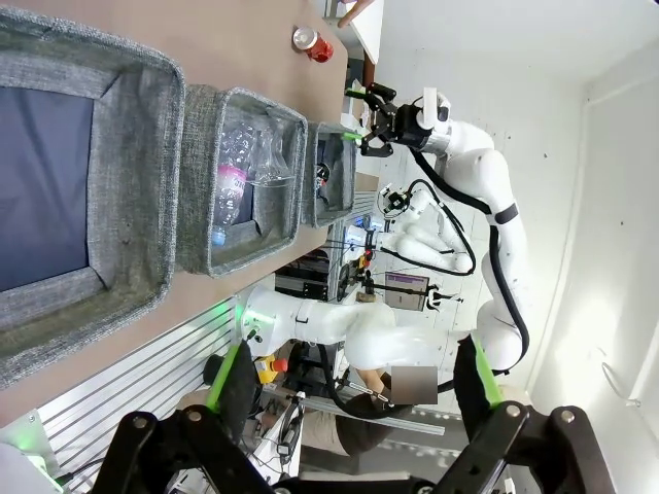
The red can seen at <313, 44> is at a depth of 25.9 inches.
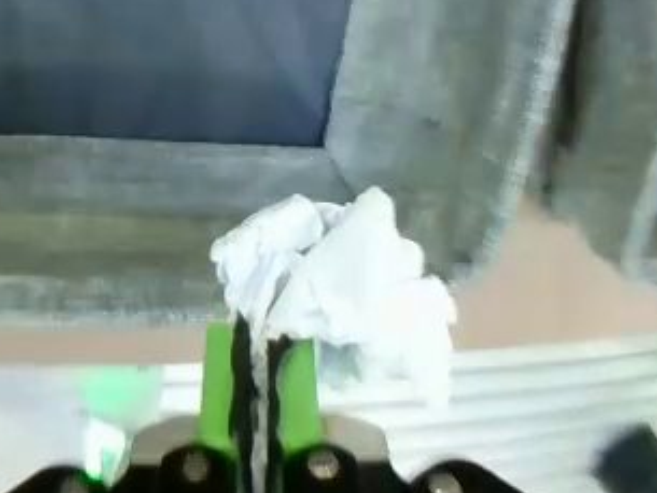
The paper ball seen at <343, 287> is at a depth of 5.7 inches.
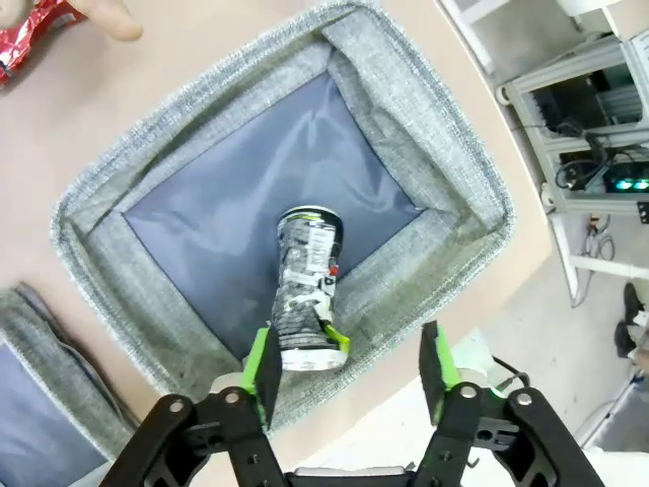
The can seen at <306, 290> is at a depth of 9.7 inches.
